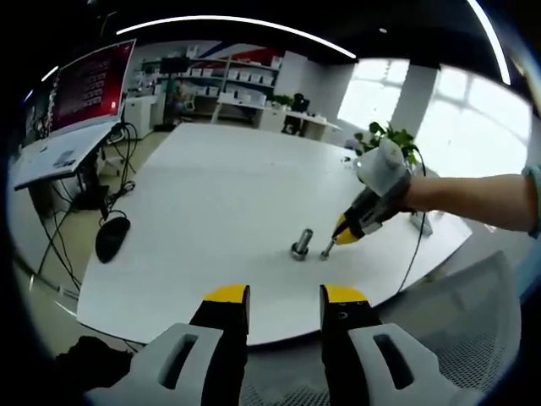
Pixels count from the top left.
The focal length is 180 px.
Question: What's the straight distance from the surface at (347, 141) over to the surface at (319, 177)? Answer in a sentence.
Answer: That's roughly 138.2 in.

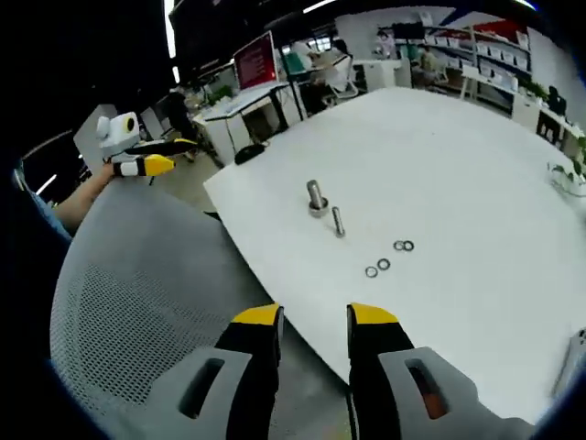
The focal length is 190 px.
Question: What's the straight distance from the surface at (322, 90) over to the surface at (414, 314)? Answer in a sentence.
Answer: That's roughly 104.9 in.

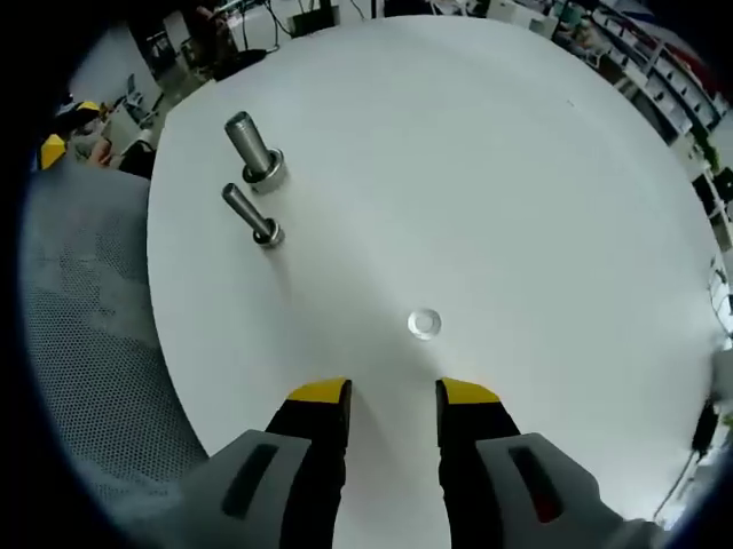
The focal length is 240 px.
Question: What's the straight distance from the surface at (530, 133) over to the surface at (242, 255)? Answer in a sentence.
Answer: That's roughly 11.8 in.

